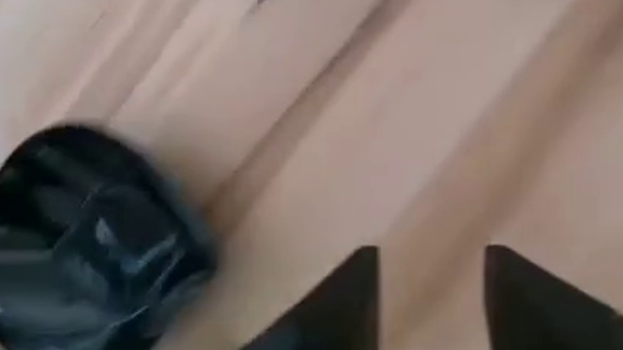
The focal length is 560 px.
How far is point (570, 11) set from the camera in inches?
6.51

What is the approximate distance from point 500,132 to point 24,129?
189mm

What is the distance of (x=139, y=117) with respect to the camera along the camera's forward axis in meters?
0.22

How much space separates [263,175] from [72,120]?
0.283ft

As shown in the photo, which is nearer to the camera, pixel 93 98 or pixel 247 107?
pixel 247 107

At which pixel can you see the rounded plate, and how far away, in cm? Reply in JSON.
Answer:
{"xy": [81, 251], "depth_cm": 20.4}

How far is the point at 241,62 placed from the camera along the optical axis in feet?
0.68

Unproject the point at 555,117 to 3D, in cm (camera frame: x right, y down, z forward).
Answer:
(7.5, -1.8, 16.4)

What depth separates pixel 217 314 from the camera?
20.0 cm

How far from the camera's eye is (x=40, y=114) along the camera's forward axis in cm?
23.9

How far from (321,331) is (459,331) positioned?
0.11m

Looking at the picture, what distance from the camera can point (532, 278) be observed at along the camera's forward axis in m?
0.08

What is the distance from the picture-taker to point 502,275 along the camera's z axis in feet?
0.28

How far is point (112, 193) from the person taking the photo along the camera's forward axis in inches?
7.94

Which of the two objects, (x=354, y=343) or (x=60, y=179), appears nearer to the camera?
(x=354, y=343)

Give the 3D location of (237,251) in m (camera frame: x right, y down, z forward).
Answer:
(-0.025, 0.027, 0.199)

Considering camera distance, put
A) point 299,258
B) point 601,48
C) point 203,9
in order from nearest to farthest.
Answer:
point 601,48 < point 299,258 < point 203,9

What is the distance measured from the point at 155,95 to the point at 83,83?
0.03 metres
